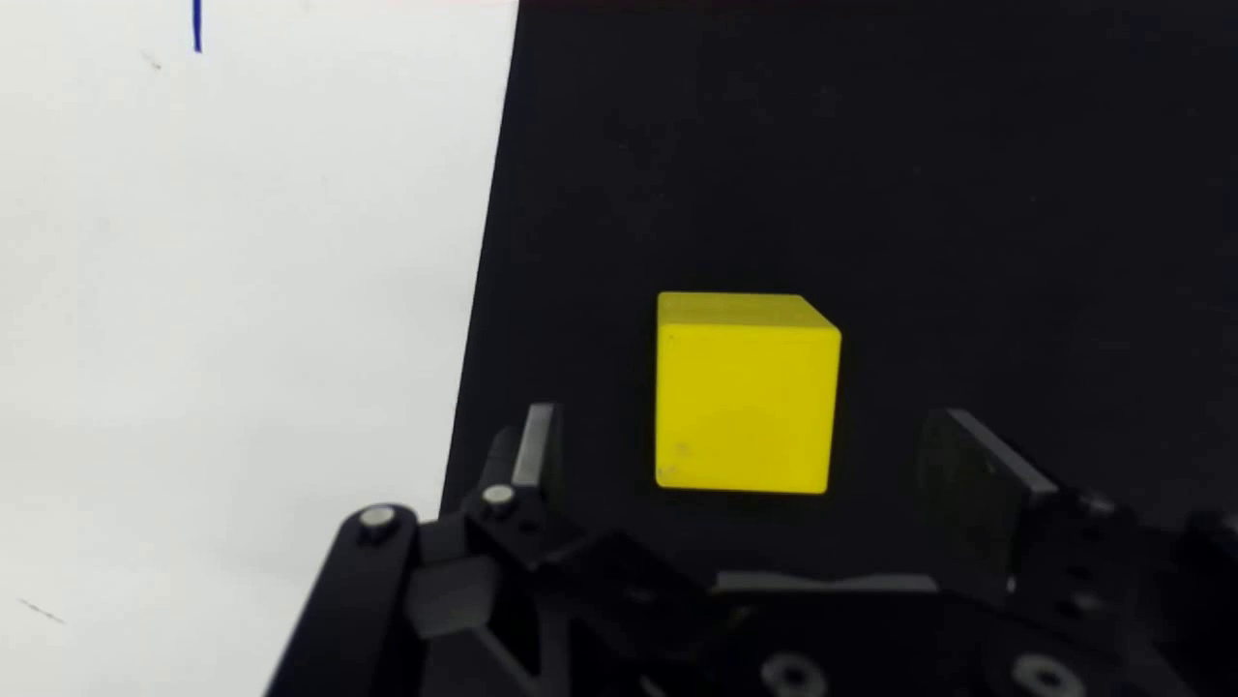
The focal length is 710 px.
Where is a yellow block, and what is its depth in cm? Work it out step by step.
Position in the image: (750, 347)
Opposite edges: (656, 390), (834, 395)
Span in pixels = sqrt((834 - 656)^2 + (395 - 390)^2) = 178 px
True span: about 5.0 cm
Distance from the camera = focal length * true span / span in pixels = 710 * 5.0 / 178 = 19.9 cm
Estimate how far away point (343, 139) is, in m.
0.242
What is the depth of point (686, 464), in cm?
20.7
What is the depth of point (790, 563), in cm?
27.1
